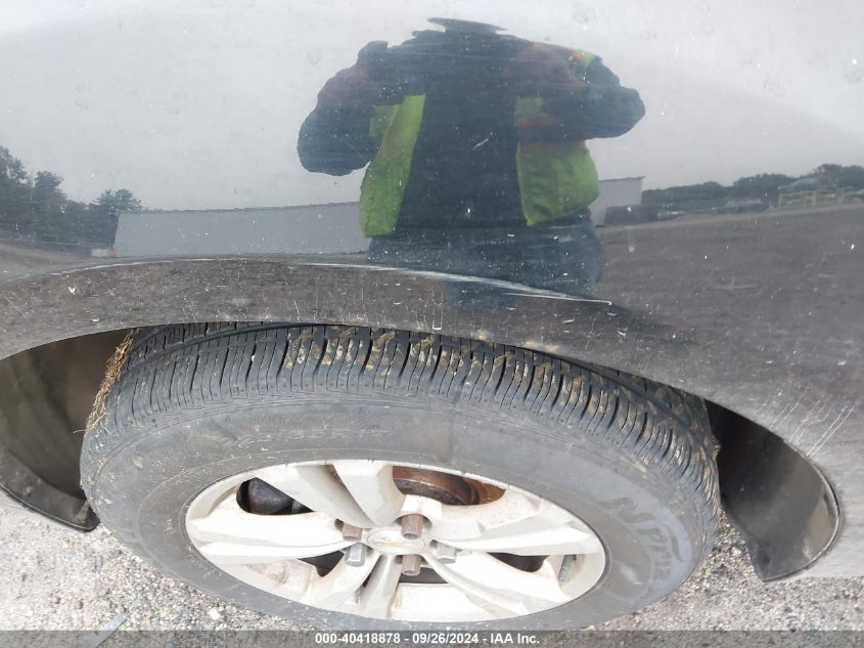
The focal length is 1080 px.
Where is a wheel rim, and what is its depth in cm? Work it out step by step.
Location: (395, 543)
Opposite edges: (186, 518), (603, 564)
Span in pixels = sqrt((603 - 186)**2 + (564 - 518)**2) = 420 px
Physical span ~ 48.5 cm
Distance from the camera = focal length * physical span / span in pixels = 1080 * 48.5 / 420 = 124.7 cm
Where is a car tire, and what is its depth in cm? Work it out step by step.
Location: (404, 420)
Opposite edges: (97, 415), (716, 476)
Span in pixels = sqrt((716 - 97)**2 + (476 - 415)**2) = 622 px
Physical span ~ 60.0 cm
Distance from the camera = focal length * physical span / span in pixels = 1080 * 60.0 / 622 = 104.2 cm
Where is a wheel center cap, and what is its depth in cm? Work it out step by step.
Location: (394, 543)
Opposite edges: (366, 537), (424, 547)
Span in pixels = sqrt((424 - 366)**2 + (547 - 537)**2) = 59 px
Physical span ~ 6.8 cm
Distance from the camera = focal length * physical span / span in pixels = 1080 * 6.8 / 59 = 124.5 cm
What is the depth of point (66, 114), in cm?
87.4
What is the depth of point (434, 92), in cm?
84.7
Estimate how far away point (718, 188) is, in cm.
85.2
